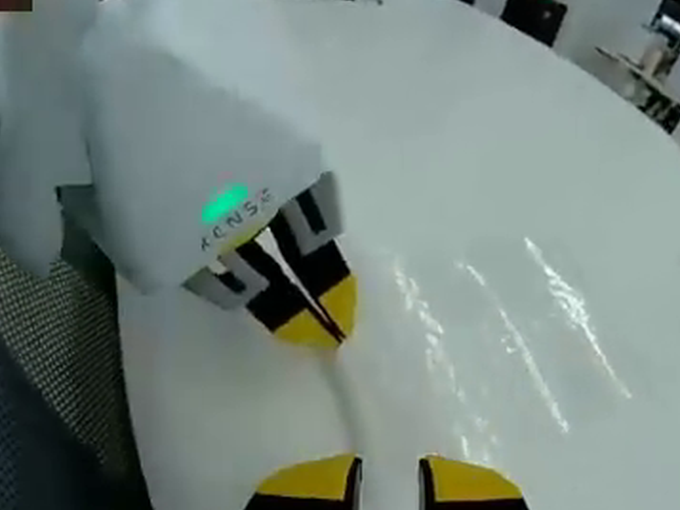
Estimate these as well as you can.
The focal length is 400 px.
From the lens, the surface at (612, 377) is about 24.3 centimeters away.
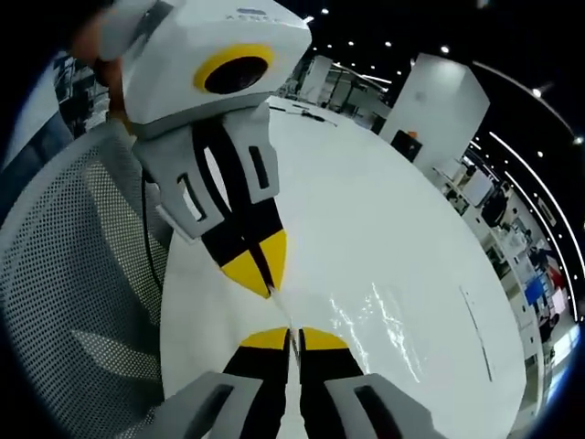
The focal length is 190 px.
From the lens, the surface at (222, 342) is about 15.6 centimeters away.
